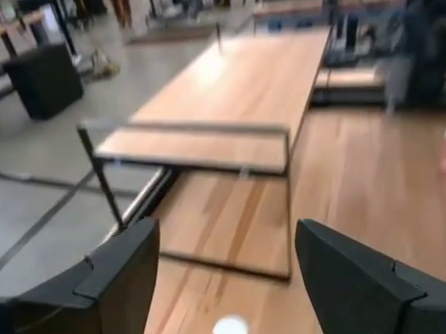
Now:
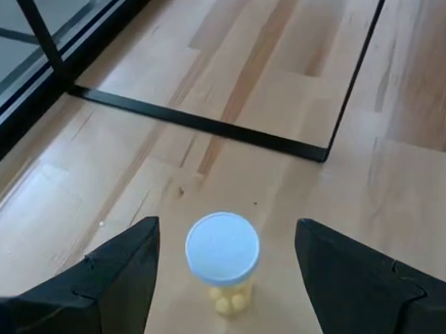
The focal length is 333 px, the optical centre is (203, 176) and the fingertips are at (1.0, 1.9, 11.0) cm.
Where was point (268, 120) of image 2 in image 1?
[255, 257]
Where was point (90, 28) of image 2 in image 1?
[142, 205]
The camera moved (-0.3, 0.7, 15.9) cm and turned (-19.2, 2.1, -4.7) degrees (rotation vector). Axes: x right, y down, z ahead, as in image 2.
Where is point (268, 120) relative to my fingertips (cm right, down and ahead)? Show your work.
Match in image 1: (255, 257)
Lens distortion: small
Without the rotation = (255, 257) rotated by (19.2, -2.1, 4.7) degrees = (239, 147)
Disparity in x = 239 - 268 = -29 px
Pixels from centre = 239 - 203 = 36 px
Depth = (focal length · move right - pixels from centre · move ahead) / disparity = (333 · (-0.3) - 36 · 15.9) / (-29) = (-99.9 - 572.4) / (-29) = -672.3 / (-29) = 23.2 cm
Right of the camera = (x - centre x) · depth / focal length = (268 - 203) · 23.2 / 333 = 4.5 cm
Down from the camera = (y - centre y) · depth / focal length = (120 - 176) · 23.2 / 333 = -3.9 cm
Offset = (right, down, depth) - fingertips = (4.5, -3.9, 23.2) - (1.0, 1.9, 11.0) = (3.5, -5.8, 12.2) cm
Between the fingers? no
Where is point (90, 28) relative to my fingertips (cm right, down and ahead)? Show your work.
Match in image 1: (142, 205)
Lens distortion: small
Without the rotation = (142, 205) rotated by (19.2, -2.1, 4.7) degrees = (130, 86)
Disparity in y = 86 - 28 = 58 px
Pixels from centre = 86 - 176 = -90 px
Depth = (focal length · move down - pixels from centre · move ahead) / disparity = (333 · 0.7 - (-90) · 15.9) / 58 = (233.1 - (-1431)) / 58 = 1664.1 / 58 = 28.7 cm
Right of the camera ≈ -9.8 cm
Down from the camera ≈ -12.9 cm
Offset = (right, down, depth) - fingertips = (-9.8, -12.9, 28.7) - (1.0, 1.9, 11.0) = (-10.8, -14.8, 17.7) cm
Between the fingers? no
